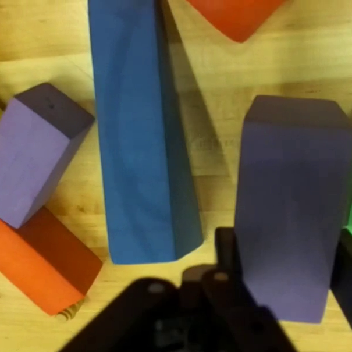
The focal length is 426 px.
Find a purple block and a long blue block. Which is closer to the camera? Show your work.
Purple block: pixel (295, 192), depth ≈ 14.2 cm
Long blue block: pixel (135, 146), depth ≈ 21.8 cm
Depths: 14.2 < 21.8
Closer to the camera: purple block
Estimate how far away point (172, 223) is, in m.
0.22
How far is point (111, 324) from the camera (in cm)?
10.1
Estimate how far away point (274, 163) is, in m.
0.14
